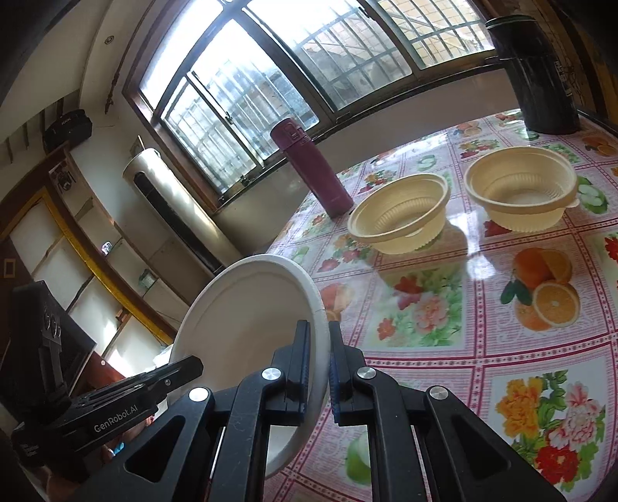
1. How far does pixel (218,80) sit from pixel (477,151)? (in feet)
5.8
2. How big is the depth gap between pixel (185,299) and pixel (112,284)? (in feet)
1.4
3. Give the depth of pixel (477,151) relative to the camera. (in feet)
1.1
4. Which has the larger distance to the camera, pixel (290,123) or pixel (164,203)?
pixel (164,203)
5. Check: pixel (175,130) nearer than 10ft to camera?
Yes.
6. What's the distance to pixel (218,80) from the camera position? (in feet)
4.0
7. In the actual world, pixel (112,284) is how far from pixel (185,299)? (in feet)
2.2
